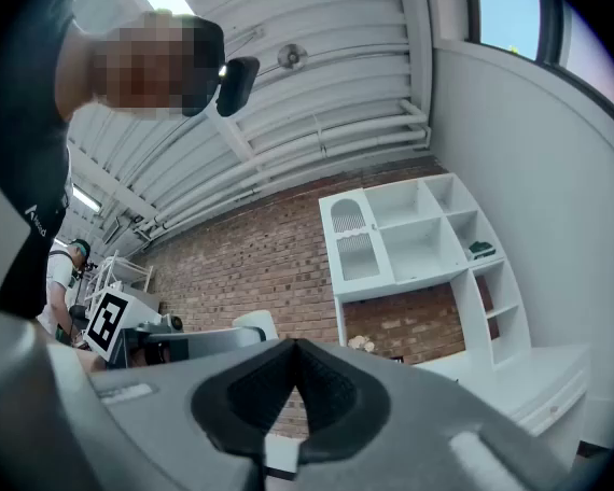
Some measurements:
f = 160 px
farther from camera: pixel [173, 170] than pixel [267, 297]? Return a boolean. true
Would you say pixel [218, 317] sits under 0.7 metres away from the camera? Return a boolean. false
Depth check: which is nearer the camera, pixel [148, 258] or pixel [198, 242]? pixel [198, 242]
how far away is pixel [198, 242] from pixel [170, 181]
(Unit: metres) 1.12 metres
